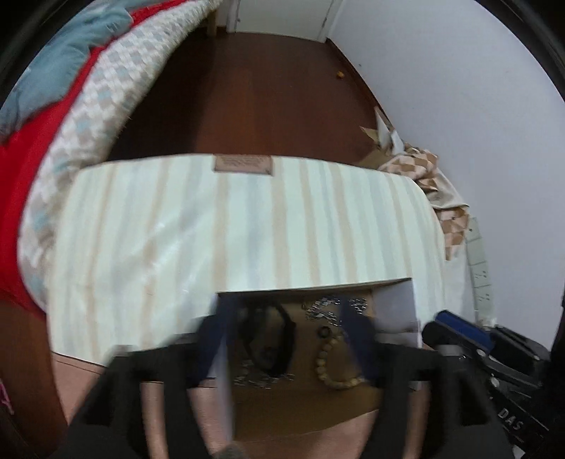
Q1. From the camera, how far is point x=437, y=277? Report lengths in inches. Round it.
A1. Approx. 10 in

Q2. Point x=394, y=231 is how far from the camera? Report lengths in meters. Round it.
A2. Approx. 0.27 m

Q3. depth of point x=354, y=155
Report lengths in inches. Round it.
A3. Approx. 36 in

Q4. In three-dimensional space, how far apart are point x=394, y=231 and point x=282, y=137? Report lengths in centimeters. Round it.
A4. Approx. 74 cm

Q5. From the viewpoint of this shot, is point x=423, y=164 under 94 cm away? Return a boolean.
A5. True

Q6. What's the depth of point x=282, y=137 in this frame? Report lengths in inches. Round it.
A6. Approx. 34 in

